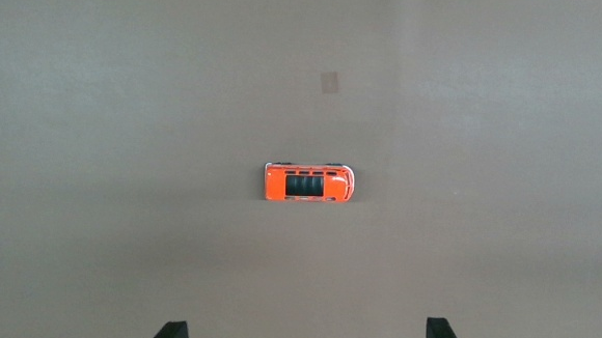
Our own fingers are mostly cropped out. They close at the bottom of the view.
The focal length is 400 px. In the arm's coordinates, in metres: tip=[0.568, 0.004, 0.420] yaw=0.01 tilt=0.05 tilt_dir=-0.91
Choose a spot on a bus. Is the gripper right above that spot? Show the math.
Bus: pixel (308, 182)
Where the gripper would land: (320, 187)
Error right in the picture: about -0.015 m
Error up in the picture: about 0.006 m
Picture right, in the arm's axes = (cos(yaw), sin(yaw)) = (cos(0.01), sin(0.01)) = (1.000, 0.010)
Picture up, in the arm's axes = (-sin(yaw), cos(yaw)) = (-0.010, 1.000)
Move = error right * picture right + error up * picture up = -0.015 * (1.000, 0.010) + 0.006 * (-0.010, 1.000) = (-0.015, 0.006) m
Target = tip + move = (0.568, 0.004) + (-0.015, 0.006) = (0.553, 0.010) m
Distance to move = sqrt((-0.015)^2 + 0.006^2) = 0.016 m
Lined up (within 0.02 m)? 0.016 < 0.02, so yes
